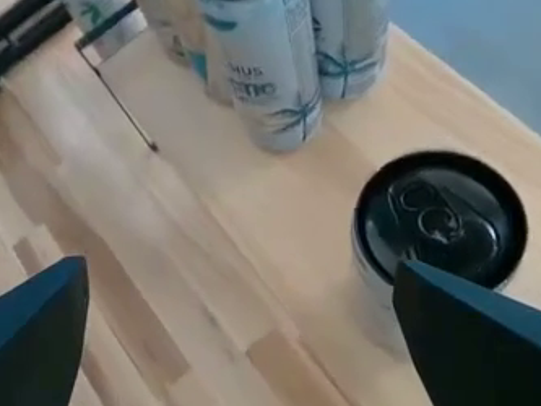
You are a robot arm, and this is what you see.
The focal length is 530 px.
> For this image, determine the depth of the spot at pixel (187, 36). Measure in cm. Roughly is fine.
33 centimeters.
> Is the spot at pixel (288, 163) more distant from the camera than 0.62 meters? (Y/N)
N.
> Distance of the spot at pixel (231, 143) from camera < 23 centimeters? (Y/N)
N.
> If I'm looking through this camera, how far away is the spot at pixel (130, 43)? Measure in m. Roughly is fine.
0.44 meters.
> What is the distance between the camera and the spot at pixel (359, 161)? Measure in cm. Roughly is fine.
37 centimeters.
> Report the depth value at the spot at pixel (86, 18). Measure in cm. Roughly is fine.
50 centimeters.
